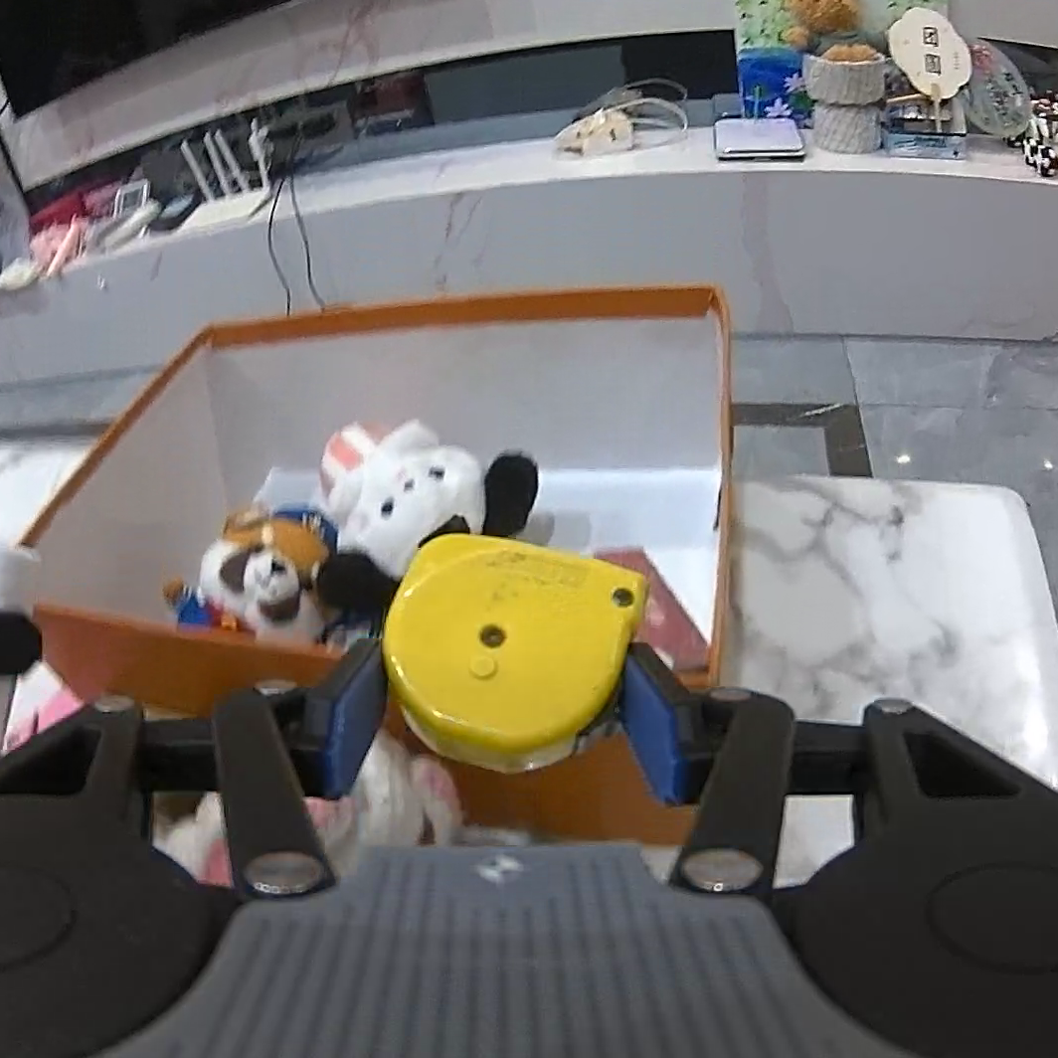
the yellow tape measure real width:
1.8 inches
